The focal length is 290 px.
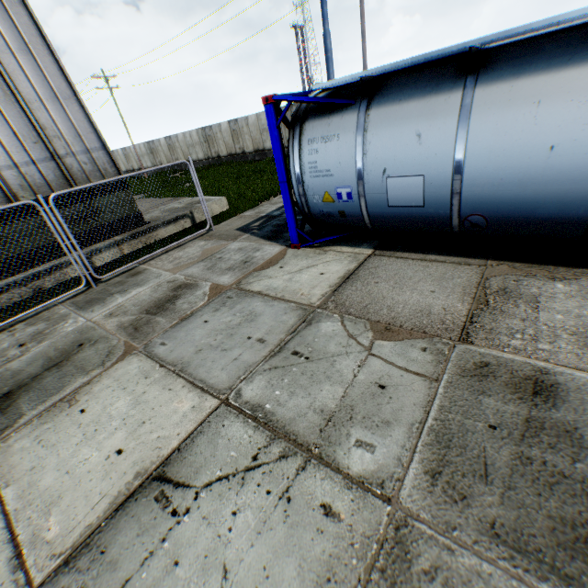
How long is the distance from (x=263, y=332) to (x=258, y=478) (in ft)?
6.79

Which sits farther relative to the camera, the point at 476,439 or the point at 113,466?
the point at 113,466

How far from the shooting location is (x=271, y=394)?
3297 millimetres

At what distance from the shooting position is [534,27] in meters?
3.24

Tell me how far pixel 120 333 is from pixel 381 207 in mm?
5060

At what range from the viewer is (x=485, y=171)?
4.04 metres

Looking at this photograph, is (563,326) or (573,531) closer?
(573,531)

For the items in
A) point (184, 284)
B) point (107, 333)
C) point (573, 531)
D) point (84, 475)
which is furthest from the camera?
point (184, 284)

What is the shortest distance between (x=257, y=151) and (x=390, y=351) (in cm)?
2750

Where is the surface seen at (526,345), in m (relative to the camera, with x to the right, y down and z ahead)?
(2.55, 0.57, 3.22)

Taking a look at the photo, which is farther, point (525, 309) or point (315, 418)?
point (525, 309)

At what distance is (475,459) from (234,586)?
1985mm

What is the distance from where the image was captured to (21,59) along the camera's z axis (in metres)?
7.68

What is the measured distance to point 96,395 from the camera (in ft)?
12.5

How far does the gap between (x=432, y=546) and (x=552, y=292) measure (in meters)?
3.59

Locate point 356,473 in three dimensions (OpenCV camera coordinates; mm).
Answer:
(518, 1480, 2422)

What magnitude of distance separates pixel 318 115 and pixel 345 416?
505 centimetres

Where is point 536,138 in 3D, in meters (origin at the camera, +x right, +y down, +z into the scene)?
(2.96, -1.91, 3.60)

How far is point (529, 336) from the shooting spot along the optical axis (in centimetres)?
332

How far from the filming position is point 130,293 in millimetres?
6430

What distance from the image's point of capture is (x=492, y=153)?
3.91m

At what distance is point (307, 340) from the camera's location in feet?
13.1

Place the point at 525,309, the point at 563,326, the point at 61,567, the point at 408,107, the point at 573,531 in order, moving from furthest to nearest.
the point at 408,107
the point at 525,309
the point at 563,326
the point at 61,567
the point at 573,531
